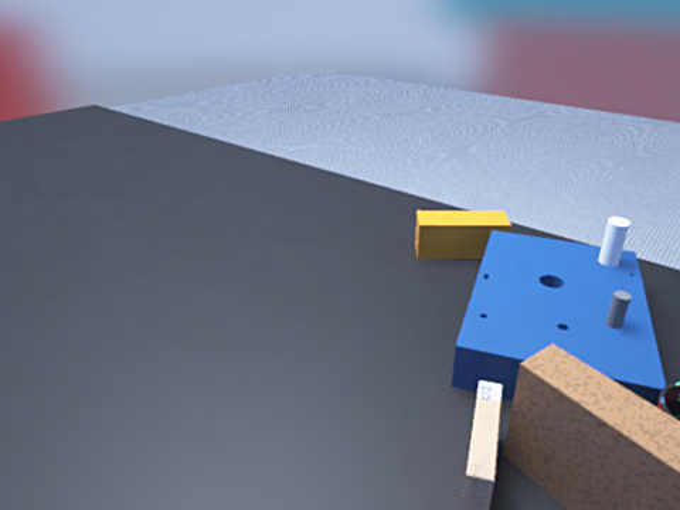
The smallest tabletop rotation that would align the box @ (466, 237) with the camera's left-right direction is 4 degrees.
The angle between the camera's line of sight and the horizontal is 29 degrees.
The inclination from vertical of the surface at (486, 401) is 90 degrees.
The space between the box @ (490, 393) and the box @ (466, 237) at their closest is 26.2 centimetres.
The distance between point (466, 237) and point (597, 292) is 17.1 centimetres.
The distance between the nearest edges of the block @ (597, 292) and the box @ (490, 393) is 4.0 centimetres.
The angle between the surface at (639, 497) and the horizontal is 90 degrees.
